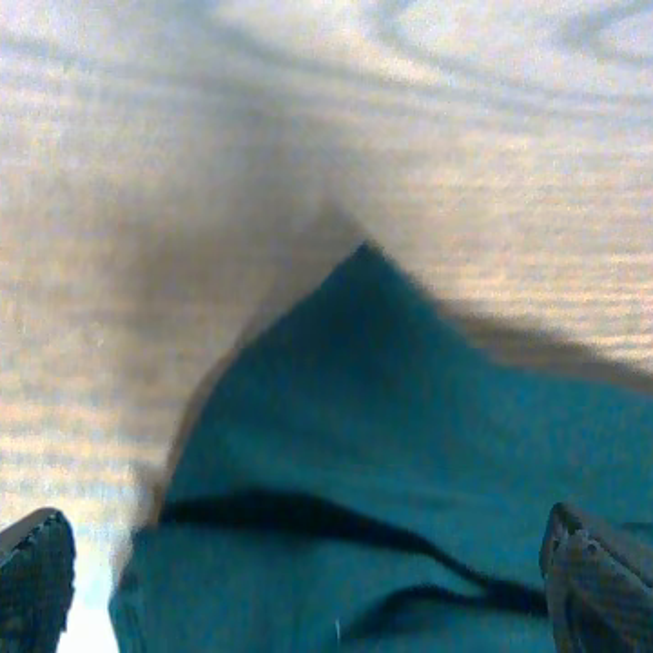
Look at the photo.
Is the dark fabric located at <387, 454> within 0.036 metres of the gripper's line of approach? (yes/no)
no
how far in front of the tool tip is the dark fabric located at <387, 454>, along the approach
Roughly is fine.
Around 11 centimetres to go.
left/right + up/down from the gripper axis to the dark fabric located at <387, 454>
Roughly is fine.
Move the gripper 4 centimetres right and 7 centimetres down.
